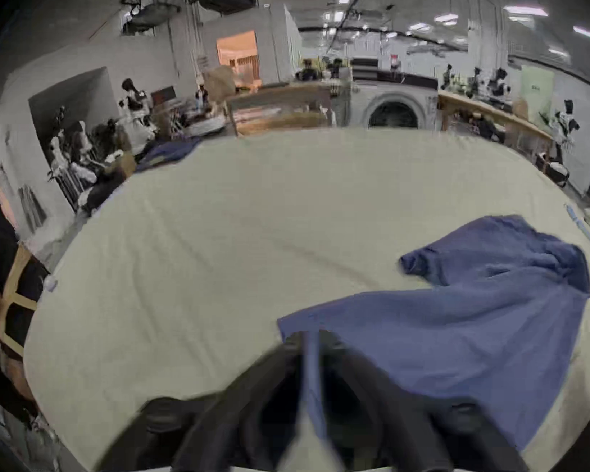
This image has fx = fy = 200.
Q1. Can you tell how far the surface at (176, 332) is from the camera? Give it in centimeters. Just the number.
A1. 21.5

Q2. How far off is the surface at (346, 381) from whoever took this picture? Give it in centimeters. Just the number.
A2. 7.1

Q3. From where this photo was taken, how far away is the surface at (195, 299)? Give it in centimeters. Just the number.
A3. 25.0

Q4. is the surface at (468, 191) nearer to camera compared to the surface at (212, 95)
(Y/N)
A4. Y

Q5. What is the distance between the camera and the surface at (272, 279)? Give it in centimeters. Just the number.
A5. 26.4

